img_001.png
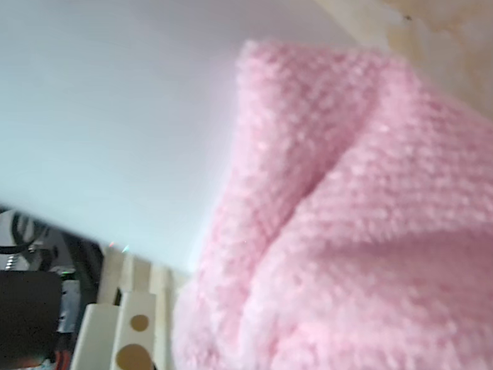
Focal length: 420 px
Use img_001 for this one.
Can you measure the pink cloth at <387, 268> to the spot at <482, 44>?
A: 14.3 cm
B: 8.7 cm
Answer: A
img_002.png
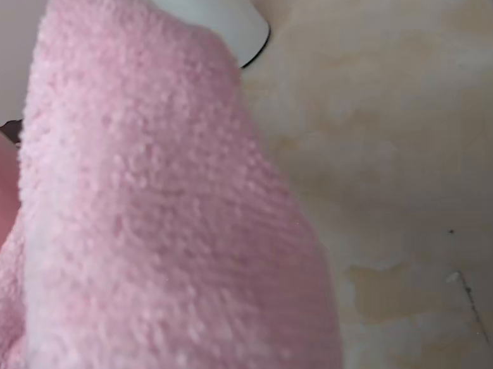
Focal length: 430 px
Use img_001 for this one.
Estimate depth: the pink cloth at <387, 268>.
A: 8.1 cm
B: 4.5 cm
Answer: B
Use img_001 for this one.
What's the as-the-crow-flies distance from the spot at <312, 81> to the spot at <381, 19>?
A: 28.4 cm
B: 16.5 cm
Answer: B
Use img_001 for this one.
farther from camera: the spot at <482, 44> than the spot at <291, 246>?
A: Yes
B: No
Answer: A
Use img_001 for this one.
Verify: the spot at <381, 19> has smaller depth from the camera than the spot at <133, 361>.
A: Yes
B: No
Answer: A
